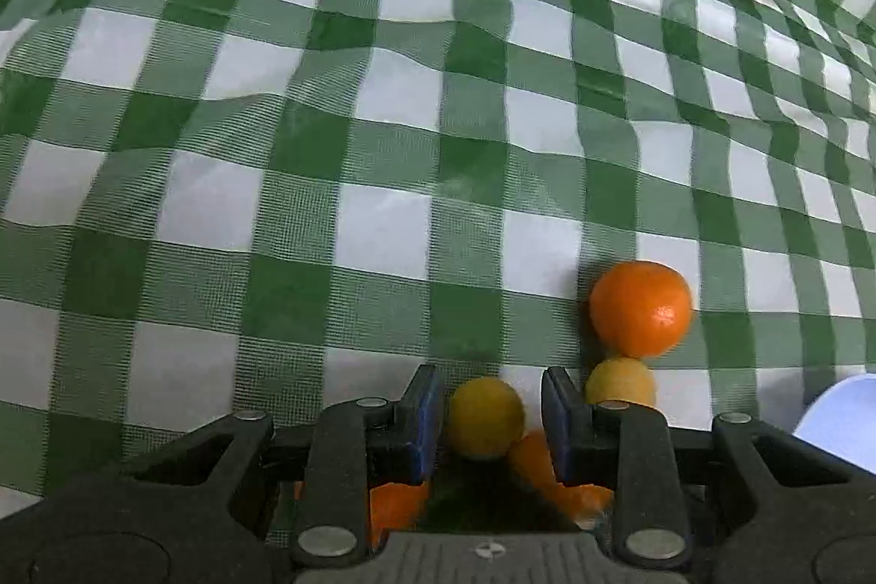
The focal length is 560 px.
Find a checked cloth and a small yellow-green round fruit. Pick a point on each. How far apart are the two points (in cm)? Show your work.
Checked cloth: pixel (312, 84), depth ~ 19.7 cm
Small yellow-green round fruit: pixel (487, 422), depth ~ 15.7 cm
Difference across the image ~ 13.1 cm
Depth difference = 19.7 - 15.7 = 4.0 cm
Straight-line distance = sqrt(difference across the image**2 + depth difference**2) = sqrt(13.1**2 + 4.0**2) = 13.7 cm
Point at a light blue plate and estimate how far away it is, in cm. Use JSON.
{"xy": [869, 422], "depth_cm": 23.2}
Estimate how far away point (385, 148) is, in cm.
20.1
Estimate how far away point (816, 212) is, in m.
0.285
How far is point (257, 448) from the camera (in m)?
0.081
